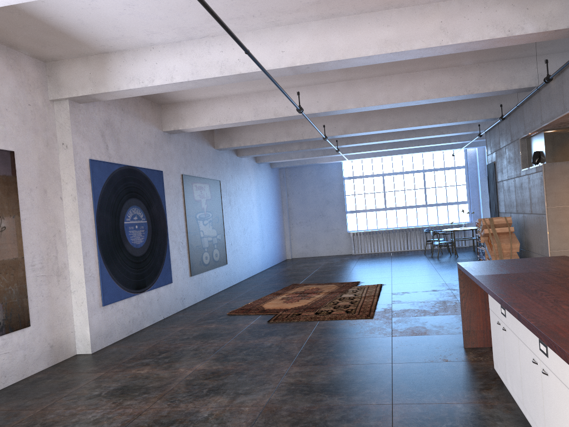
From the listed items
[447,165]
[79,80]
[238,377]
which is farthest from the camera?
[447,165]

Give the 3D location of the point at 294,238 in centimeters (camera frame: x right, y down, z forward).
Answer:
(-42, 55, 1946)

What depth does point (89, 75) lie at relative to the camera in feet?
21.3

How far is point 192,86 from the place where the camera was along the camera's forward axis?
653 centimetres

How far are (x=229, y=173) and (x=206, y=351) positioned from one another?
7.52 m

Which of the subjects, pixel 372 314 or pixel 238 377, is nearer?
pixel 238 377

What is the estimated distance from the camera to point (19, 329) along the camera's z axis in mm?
5764

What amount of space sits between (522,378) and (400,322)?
11.8ft

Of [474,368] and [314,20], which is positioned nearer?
[474,368]

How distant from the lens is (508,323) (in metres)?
3.73

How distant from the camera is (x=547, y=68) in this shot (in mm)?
6994

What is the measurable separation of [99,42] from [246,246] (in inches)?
340

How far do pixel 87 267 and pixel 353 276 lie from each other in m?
7.18

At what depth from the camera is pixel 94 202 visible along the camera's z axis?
705 centimetres

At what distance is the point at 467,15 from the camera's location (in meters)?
5.66

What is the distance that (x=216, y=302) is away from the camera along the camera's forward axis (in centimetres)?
1014

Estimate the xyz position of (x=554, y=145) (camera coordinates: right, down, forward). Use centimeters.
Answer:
(404, -128, 799)

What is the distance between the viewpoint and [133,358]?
20.6 ft

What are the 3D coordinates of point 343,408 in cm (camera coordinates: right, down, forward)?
(32, 154, 410)

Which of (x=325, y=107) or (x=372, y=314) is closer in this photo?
(x=372, y=314)

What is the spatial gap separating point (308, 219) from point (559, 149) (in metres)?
12.1

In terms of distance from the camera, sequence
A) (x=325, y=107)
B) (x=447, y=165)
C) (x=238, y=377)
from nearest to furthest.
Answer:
1. (x=238, y=377)
2. (x=325, y=107)
3. (x=447, y=165)

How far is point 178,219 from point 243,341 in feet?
12.8
